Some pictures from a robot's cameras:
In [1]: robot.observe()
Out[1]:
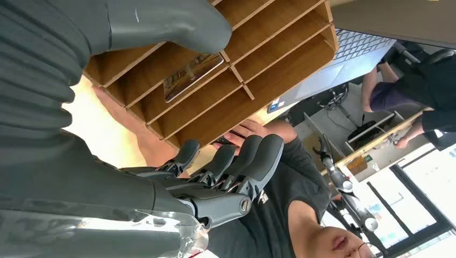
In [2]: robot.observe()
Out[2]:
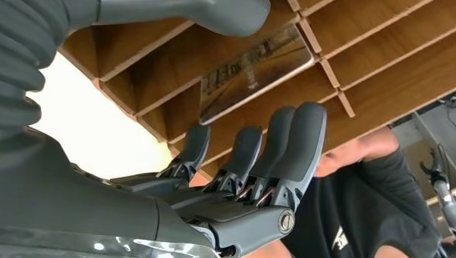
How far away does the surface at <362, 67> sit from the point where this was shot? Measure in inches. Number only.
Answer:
6.8
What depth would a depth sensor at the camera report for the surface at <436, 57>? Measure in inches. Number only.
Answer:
7.1
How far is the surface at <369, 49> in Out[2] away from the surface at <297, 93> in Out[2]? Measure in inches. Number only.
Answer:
1.8
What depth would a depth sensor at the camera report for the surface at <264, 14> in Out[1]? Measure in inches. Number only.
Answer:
8.4
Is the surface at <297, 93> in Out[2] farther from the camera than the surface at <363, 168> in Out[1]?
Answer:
No.
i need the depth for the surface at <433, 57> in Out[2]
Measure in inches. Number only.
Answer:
7.1
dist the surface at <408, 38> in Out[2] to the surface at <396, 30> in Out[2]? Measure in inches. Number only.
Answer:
0.3
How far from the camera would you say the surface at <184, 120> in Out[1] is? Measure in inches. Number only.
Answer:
9.2
